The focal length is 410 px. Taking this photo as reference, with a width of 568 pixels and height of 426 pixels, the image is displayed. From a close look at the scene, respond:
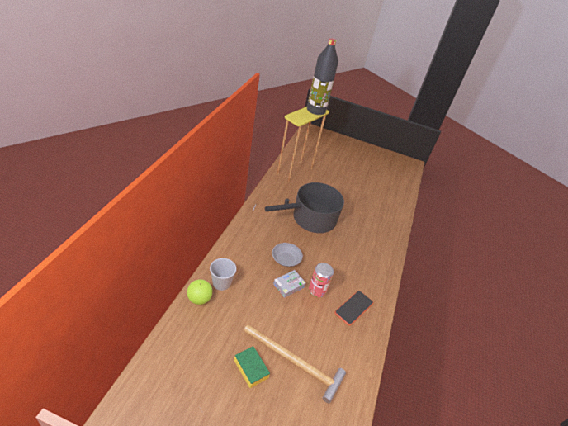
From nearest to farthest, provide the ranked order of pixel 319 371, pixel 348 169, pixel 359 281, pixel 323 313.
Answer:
1. pixel 319 371
2. pixel 323 313
3. pixel 359 281
4. pixel 348 169

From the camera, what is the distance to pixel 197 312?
1.366m

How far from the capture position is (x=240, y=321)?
1366 mm

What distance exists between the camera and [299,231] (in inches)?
67.78

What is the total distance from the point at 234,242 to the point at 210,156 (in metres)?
0.620

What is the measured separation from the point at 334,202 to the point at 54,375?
4.090 feet

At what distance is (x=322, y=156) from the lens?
7.085 feet

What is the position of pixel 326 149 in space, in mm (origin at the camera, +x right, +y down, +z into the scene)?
(228, -338, 2212)

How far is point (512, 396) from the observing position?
219.9cm

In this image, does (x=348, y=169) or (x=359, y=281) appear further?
(x=348, y=169)

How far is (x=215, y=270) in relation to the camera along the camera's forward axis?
145.0 centimetres

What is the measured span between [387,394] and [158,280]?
129.3 centimetres

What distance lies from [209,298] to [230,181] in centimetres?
124.4

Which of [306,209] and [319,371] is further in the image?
[306,209]

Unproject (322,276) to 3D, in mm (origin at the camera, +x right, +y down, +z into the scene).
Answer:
(131, 216, 1407)

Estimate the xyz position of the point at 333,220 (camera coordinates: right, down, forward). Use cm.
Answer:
(20.3, 3.3, 170.7)

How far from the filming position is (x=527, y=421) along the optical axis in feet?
6.921

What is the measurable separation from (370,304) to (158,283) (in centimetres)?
105.8

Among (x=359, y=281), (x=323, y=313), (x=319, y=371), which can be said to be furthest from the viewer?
(x=359, y=281)

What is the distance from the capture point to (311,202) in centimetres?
186.5

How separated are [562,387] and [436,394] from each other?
30.50 inches

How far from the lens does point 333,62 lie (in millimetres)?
1667
